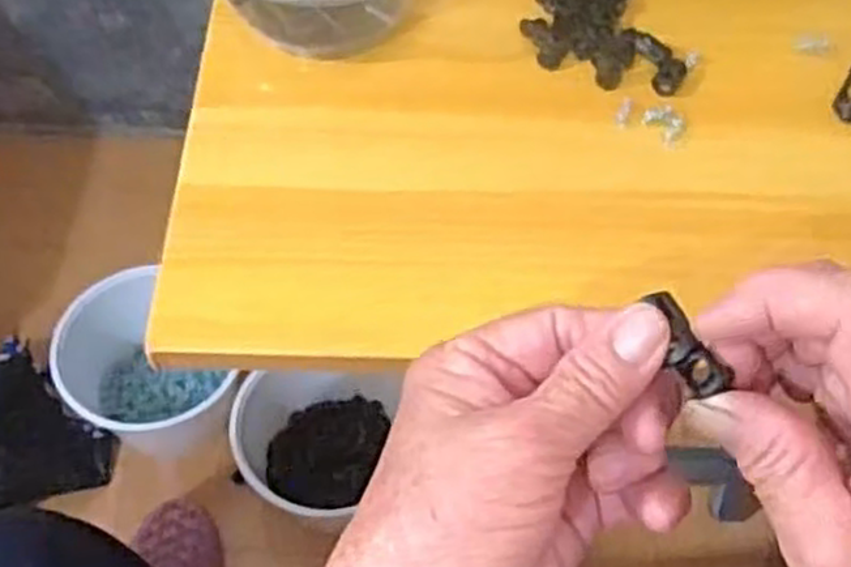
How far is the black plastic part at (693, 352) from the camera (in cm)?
25.6
